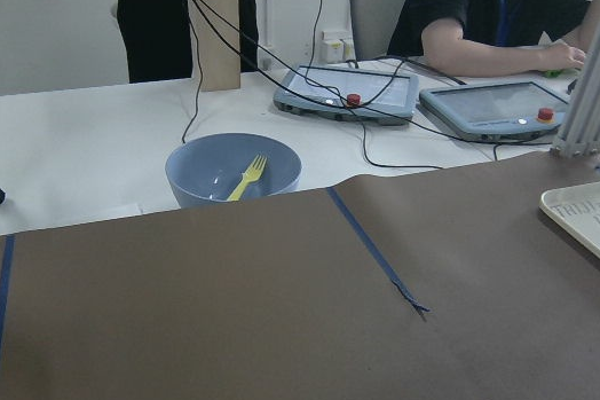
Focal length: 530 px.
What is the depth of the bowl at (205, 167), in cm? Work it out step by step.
Physical span: about 19.6 cm
Opposite edges: (166, 175), (299, 158)
Span in pixels = sqrt((299 - 166)^2 + (175 - 158)^2) = 134 px
Depth = focal length * physical span / span in pixels = 530 * 19.6 / 134 = 77.5 cm
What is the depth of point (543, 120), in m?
1.040
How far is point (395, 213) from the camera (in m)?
0.667
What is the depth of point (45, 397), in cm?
44.9
